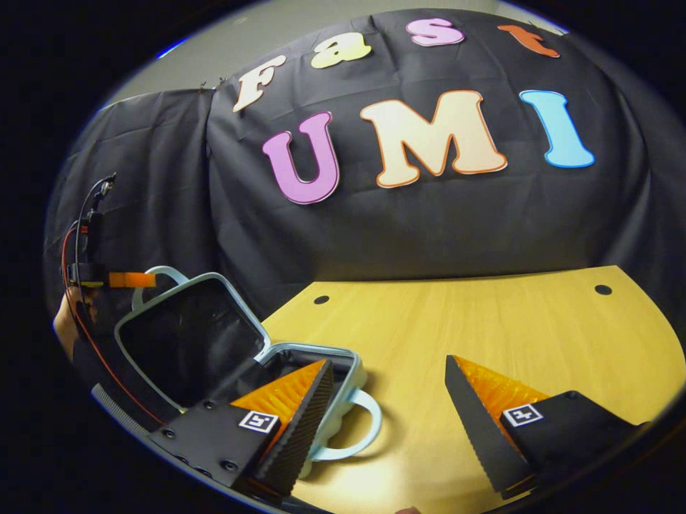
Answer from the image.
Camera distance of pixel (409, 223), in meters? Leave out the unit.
0.62
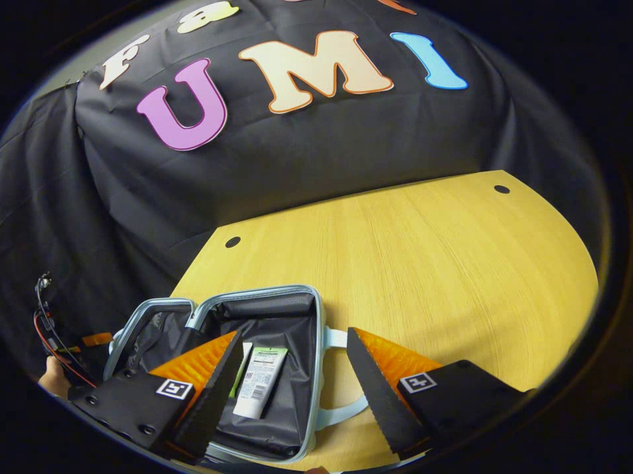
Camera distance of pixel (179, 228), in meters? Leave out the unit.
0.68
